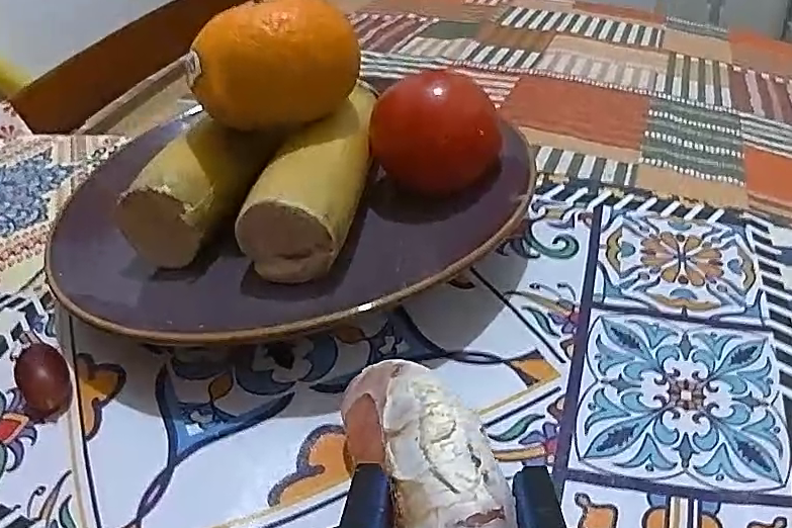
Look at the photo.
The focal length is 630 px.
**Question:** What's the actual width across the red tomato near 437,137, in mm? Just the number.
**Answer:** 48

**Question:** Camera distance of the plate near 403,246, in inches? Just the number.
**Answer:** 8.5

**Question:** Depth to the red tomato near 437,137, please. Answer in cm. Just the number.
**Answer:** 21.7

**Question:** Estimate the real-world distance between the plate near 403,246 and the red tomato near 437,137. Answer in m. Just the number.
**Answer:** 0.042

